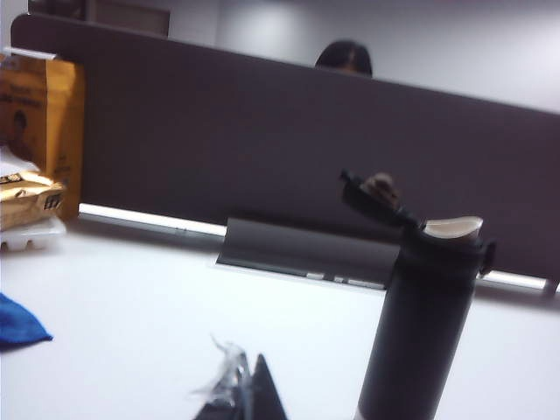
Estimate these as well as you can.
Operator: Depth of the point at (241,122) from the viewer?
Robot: 70.3 centimeters.
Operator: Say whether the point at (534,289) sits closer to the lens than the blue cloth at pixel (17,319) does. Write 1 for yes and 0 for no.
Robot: 0
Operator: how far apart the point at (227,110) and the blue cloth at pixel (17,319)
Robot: 44.2 centimeters.
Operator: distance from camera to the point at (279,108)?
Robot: 69.8 centimeters.
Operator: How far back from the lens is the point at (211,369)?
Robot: 41.5 centimeters.
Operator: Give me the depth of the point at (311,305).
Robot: 58.7 centimeters.
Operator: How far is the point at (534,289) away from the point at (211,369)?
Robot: 70.5 centimeters.
